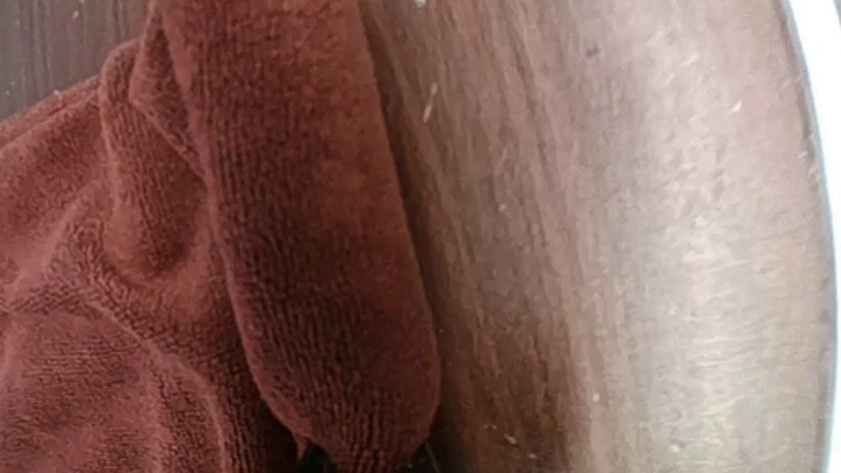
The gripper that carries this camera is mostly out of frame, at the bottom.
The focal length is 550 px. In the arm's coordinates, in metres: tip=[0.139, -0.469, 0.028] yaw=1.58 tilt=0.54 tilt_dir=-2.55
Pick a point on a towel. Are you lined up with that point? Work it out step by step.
Towel: at (144, 295)
Going straight down, the gripper lands at: (391, 422)
Offset right in the image ≈ -0.055 m
Offset up in the image ≈ 0.026 m
Image right, in the arm's axes = (cos(yaw), sin(yaw)) = (cos(1.58), sin(1.58)) = (-0.009, 1.000)
Image up, in the arm's axes = (-sin(yaw), cos(yaw)) = (-1.000, -0.009)
Move = offset right × image right + offset up × image up = -0.055 × (-0.009, 1.000) + 0.026 × (-1.000, -0.009) = (-0.026, -0.055) m
Goal = tip + move = (0.139, -0.469) + (-0.026, -0.055) = (0.113, -0.524) m
Length of the move = √((-0.026)² + (-0.055)²) = 0.061 m
Lined up (within 0.02 m)? 0.061 ≥ 0.02, so no
